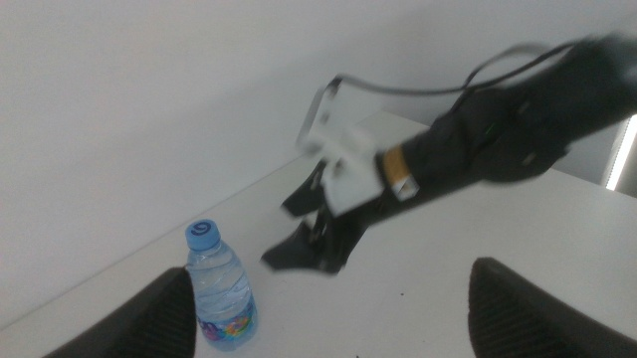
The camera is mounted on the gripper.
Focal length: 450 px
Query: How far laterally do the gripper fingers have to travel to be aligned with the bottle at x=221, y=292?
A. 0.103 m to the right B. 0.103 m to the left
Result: B
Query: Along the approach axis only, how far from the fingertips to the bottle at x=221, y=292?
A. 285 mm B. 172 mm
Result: A
